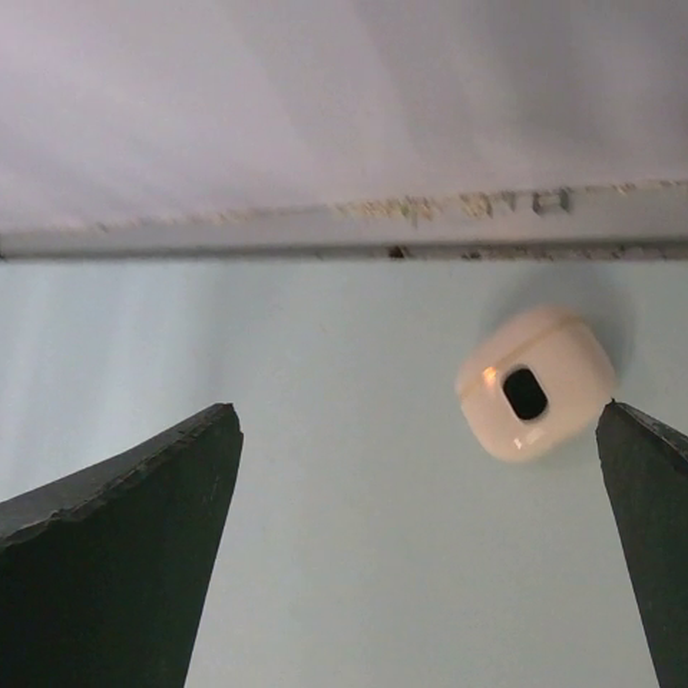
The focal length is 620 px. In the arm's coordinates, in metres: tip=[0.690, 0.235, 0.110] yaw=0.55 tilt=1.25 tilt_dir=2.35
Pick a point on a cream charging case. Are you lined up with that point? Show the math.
Cream charging case: at (535, 376)
Spot straight below the gripper: (549, 450)
Offset right in the image ≈ -0.001 m
Offset up in the image ≈ 0.025 m
Image right, in the arm's axes = (cos(yaw), sin(yaw)) = (cos(0.55), sin(0.55)) = (0.853, 0.523)
Image up, in the arm's axes = (-sin(yaw), cos(yaw)) = (-0.523, 0.853)
Move = offset right × image right + offset up × image up = -0.001 × (0.853, 0.523) + 0.025 × (-0.523, 0.853) = (-0.014, 0.021) m
Target = tip + move = (0.690, 0.235) + (-0.014, 0.021) = (0.676, 0.256) m
Distance to move = √((-0.014)² + 0.021²) = 0.025 m
Lined up (within 0.02 m)? 0.025 ≥ 0.02, so no
